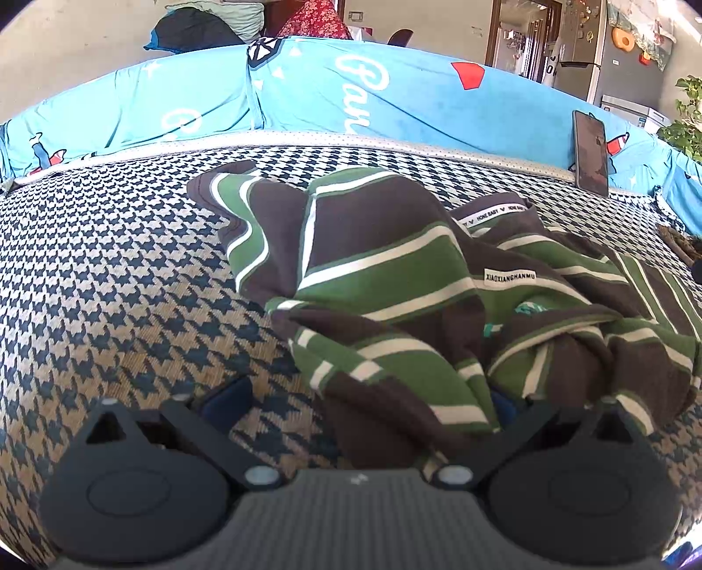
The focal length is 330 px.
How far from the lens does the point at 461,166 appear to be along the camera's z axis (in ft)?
1.343

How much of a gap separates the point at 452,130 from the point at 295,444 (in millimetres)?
490

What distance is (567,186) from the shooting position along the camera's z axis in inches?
17.21

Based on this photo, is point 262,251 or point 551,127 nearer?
point 262,251

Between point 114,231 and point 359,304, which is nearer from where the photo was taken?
point 359,304

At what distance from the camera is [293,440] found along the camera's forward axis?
0.425 feet

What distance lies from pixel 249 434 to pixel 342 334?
61mm

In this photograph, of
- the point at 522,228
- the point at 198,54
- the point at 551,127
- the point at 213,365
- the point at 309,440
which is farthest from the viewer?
the point at 551,127

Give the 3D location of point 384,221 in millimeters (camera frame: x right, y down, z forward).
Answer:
(14, -42, 167)

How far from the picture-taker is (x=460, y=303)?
14.6 centimetres

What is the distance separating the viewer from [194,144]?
409 mm

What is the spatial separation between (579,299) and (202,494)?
0.224 meters

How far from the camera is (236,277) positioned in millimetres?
200

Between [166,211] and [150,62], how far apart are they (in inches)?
15.13

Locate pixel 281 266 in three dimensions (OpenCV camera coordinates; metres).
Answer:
(-0.043, -0.020, 0.182)

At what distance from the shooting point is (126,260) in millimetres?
220

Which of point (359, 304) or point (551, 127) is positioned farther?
point (551, 127)

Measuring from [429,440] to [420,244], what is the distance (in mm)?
95

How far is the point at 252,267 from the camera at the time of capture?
7.58 inches

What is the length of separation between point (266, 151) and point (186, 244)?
21.9cm

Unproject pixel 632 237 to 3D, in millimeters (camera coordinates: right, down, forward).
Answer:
(376, -89, 324)

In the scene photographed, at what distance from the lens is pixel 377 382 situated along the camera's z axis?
0.101 metres

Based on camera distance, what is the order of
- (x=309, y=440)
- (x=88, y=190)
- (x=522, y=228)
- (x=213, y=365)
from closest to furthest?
(x=309, y=440) < (x=213, y=365) < (x=522, y=228) < (x=88, y=190)
